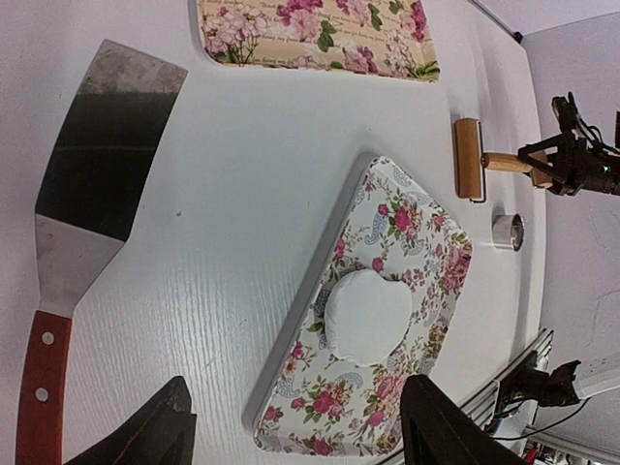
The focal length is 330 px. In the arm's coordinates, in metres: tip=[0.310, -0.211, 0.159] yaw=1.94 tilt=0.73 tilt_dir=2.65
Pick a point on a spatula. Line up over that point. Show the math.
Spatula: pixel (88, 194)
Going straight down, the gripper lands at: (180, 299)
Gap right in the image ≈ -0.065 m
Gap up in the image ≈ 0.074 m
Image right, in the arm's axes = (cos(yaw), sin(yaw)) = (cos(1.94), sin(1.94)) = (-0.361, 0.933)
Image up, in the arm's axes = (-sin(yaw), cos(yaw)) = (-0.933, -0.361)
Move = gap right × image right + gap up × image up = -0.065 × (-0.361, 0.933) + 0.074 × (-0.933, -0.361) = (-0.046, -0.087) m
Goal = tip + move = (0.310, -0.211) + (-0.046, -0.087) = (0.264, -0.298) m
Distance to move = √((-0.046)² + (-0.087)²) = 0.098 m
Lined up before the move (within 0.02 m)? 0.098 ≥ 0.02, so no
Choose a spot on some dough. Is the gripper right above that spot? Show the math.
Dough: pixel (367, 316)
Going straight down, the gripper lands at: (180, 299)
Gap right in the image ≈ 0.167 m
Gap up in the image ≈ -0.031 m
Image right, in the arm's axes = (cos(yaw), sin(yaw)) = (cos(1.94), sin(1.94)) = (-0.361, 0.933)
Image up, in the arm's axes = (-sin(yaw), cos(yaw)) = (-0.933, -0.361)
Move = gap right × image right + gap up × image up = 0.167 × (-0.361, 0.933) + (-0.031) × (-0.933, -0.361) = (-0.031, 0.167) m
Goal = tip + move = (0.310, -0.211) + (-0.031, 0.167) = (0.279, -0.044) m
Distance to move = √((-0.031)² + 0.167²) = 0.170 m
Lined up (within 0.02 m)? 0.170 ≥ 0.02, so no
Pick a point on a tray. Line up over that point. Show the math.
Tray: pixel (428, 247)
Going straight down, the gripper lands at: (180, 299)
Gap right in the image ≈ 0.272 m
Gap up in the image ≈ 0.029 m
Image right, in the arm's axes = (cos(yaw), sin(yaw)) = (cos(1.94), sin(1.94)) = (-0.361, 0.933)
Image up, in the arm's axes = (-sin(yaw), cos(yaw)) = (-0.933, -0.361)
Move = gap right × image right + gap up × image up = 0.272 × (-0.361, 0.933) + 0.029 × (-0.933, -0.361) = (-0.125, 0.243) m
Goal = tip + move = (0.310, -0.211) + (-0.125, 0.243) = (0.185, 0.032) m
Distance to move = √((-0.125)² + 0.243²) = 0.273 m
Lined up before the move (within 0.02 m)? 0.273 ≥ 0.02, so no
